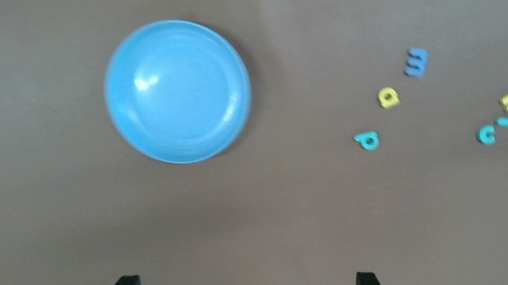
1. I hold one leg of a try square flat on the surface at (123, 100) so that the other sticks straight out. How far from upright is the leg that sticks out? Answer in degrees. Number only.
28
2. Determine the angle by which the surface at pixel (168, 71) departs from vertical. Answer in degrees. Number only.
89
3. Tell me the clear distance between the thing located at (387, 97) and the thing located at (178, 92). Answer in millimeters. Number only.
182
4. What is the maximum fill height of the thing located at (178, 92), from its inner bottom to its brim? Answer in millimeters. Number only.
19
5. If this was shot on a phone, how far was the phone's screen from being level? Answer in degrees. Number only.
11
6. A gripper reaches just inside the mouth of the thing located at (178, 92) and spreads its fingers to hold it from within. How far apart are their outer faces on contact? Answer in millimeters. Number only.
188
